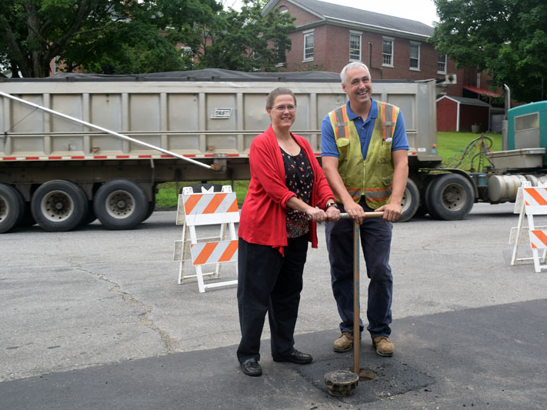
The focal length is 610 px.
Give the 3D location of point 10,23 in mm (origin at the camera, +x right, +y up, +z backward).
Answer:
(-8603, 5939, -19982)

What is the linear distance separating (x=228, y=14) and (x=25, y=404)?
2803 centimetres

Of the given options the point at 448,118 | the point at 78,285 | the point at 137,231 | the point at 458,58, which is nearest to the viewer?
the point at 78,285

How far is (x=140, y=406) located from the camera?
11.6 ft

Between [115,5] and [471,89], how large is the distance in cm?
2915

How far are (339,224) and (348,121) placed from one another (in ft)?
2.47

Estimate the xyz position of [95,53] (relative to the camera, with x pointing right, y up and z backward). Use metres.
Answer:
(-6.46, 5.51, -22.16)

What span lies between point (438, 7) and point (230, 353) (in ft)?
108

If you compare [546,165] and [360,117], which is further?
[546,165]

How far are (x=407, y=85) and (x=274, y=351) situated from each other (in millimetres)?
10667

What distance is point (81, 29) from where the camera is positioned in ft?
70.9

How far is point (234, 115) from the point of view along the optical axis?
13.2 m

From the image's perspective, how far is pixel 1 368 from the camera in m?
4.24

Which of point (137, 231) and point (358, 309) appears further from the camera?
point (137, 231)

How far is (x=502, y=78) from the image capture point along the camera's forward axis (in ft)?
97.1

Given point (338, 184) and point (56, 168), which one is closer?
point (338, 184)

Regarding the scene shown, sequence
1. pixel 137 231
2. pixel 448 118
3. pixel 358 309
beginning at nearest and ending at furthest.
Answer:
pixel 358 309
pixel 137 231
pixel 448 118

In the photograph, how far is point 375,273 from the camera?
434 centimetres

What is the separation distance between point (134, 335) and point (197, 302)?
123 cm

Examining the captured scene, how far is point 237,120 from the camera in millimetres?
13168

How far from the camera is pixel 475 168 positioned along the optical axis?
1603 cm

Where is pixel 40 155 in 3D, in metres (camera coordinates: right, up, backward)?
(-4.87, 1.04, -12.75)

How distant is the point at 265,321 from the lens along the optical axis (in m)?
5.43
